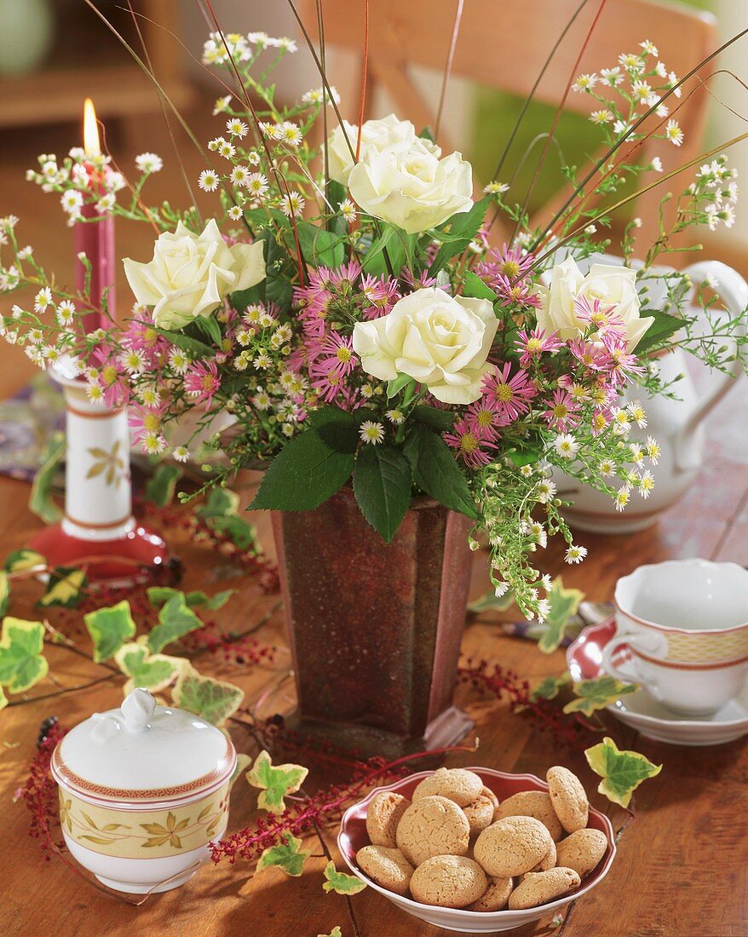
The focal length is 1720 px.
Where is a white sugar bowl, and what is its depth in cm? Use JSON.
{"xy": [143, 794], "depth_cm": 94.5}
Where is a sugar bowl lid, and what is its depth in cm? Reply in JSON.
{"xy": [143, 753], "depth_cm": 96.2}
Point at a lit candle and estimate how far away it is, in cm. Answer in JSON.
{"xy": [94, 237], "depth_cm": 122.9}
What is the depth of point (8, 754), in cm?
110.8
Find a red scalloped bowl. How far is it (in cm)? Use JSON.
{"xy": [459, 916], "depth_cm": 92.6}
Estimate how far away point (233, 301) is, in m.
1.021
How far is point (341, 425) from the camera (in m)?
0.989
